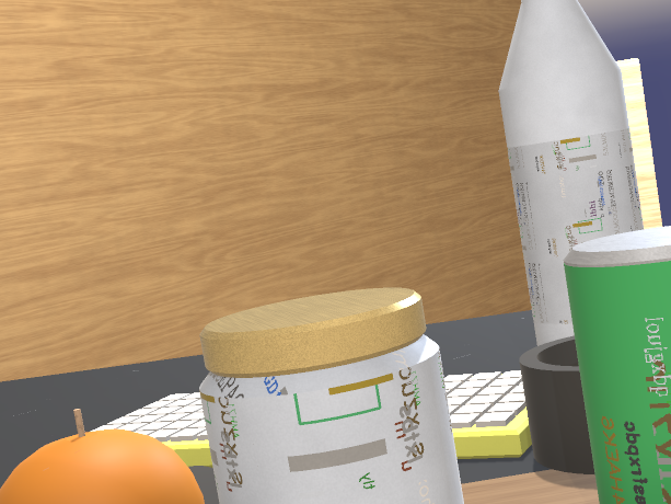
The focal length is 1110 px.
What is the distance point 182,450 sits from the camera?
63.8cm

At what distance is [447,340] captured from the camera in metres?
0.91

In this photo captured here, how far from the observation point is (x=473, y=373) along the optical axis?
0.77 m

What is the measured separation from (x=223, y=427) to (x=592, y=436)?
0.15 metres

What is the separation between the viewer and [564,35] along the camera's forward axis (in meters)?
0.66

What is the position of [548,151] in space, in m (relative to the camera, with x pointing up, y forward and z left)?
(0.060, 0.657, -0.127)

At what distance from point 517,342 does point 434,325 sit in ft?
0.50

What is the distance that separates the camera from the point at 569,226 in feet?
2.16

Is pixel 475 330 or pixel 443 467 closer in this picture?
pixel 443 467

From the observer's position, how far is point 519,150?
0.67 metres

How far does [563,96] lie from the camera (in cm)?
65.0

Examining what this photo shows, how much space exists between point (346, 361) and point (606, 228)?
0.35 meters

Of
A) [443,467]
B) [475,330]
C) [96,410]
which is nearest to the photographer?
[443,467]

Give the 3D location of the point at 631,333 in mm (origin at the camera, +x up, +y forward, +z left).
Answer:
(-29, 391, -105)

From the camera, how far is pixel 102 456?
39.8 cm

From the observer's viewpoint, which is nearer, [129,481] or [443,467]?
[443,467]

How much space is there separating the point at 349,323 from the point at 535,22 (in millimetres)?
375
